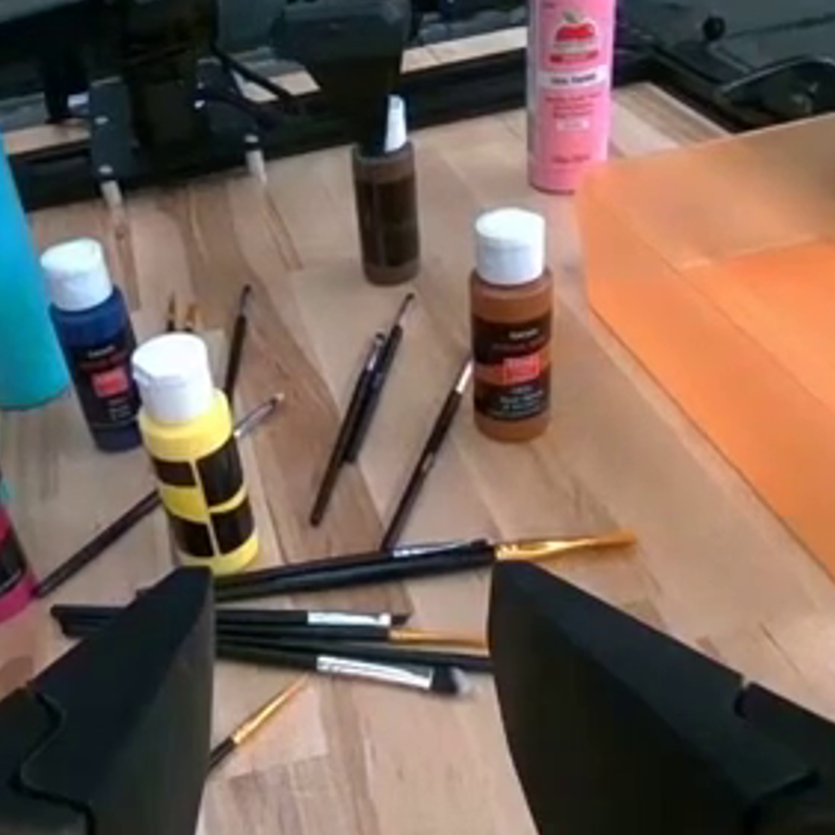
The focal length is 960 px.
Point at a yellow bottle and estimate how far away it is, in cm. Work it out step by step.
Position in the image: (182, 401)
Edge pixels: (152, 464), (235, 445)
Size in the image = √((235 - 152)² + (464 - 445)²) = 85 px
True size ≈ 3.2 cm
Depth = focal length · true size / size in the image = 960 · 3.2 / 85 = 36.1 cm
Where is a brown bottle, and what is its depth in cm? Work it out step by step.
Position in the image: (510, 282)
Edge pixels: (512, 208), (512, 439)
Size in the image = 439 - 208 = 231 px
True size ≈ 10.1 cm
Depth = focal length · true size / size in the image = 960 · 10.1 / 231 = 42.0 cm
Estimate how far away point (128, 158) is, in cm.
69.7
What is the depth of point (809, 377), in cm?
43.1
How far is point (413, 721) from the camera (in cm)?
32.3
